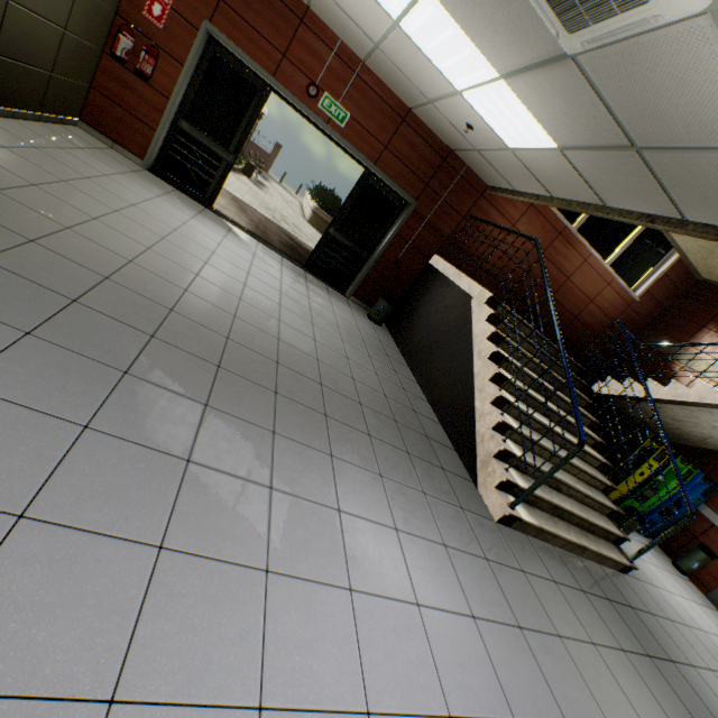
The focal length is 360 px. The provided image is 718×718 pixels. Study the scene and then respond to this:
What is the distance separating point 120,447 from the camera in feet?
5.80

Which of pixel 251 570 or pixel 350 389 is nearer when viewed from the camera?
pixel 251 570

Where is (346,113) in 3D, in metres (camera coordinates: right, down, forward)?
(-0.21, -4.02, 5.89)

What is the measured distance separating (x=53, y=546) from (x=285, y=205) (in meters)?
19.2

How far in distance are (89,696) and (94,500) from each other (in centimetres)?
67

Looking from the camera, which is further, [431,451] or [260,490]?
[431,451]

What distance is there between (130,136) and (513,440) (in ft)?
23.3

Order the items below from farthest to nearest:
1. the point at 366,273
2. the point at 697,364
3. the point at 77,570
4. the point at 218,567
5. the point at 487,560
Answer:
1. the point at 697,364
2. the point at 366,273
3. the point at 487,560
4. the point at 218,567
5. the point at 77,570

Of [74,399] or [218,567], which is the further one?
[74,399]

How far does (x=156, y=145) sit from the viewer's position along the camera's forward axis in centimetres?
566

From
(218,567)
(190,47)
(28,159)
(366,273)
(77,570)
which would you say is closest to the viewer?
(77,570)

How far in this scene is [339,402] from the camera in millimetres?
3578

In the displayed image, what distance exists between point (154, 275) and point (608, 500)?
20.7ft

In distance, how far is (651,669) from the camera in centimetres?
322

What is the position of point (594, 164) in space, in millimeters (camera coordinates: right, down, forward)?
(2395, -1983, 3658)

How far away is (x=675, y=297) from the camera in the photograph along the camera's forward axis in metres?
8.95

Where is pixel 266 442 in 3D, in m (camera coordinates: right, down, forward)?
(-0.63, 0.57, 2.45)

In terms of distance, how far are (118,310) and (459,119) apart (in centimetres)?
494

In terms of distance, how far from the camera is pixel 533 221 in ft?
24.1

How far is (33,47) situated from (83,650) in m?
5.75

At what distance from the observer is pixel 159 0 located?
4.89 metres

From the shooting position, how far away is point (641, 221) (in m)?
3.82

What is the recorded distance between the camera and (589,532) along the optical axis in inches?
181
